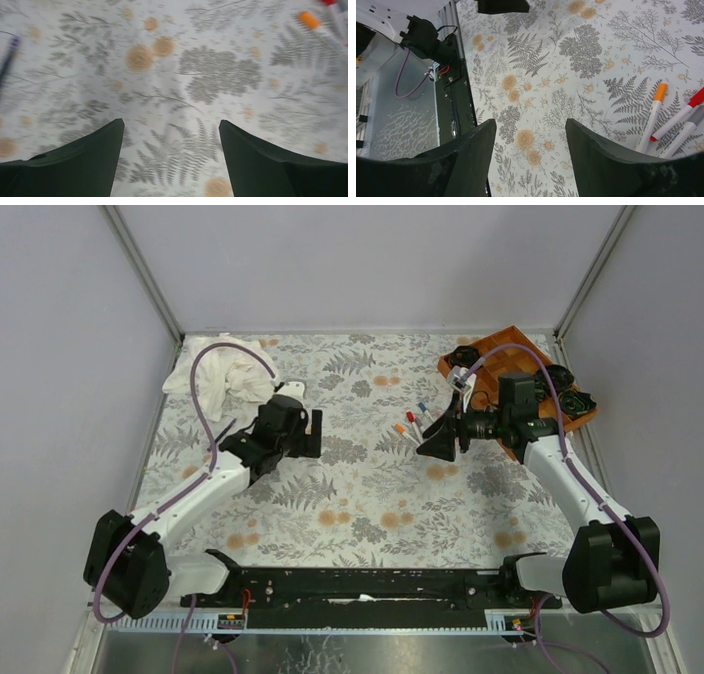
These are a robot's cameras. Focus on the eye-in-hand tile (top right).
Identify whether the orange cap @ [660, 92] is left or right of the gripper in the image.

right

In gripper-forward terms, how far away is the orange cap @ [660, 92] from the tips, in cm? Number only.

10.5

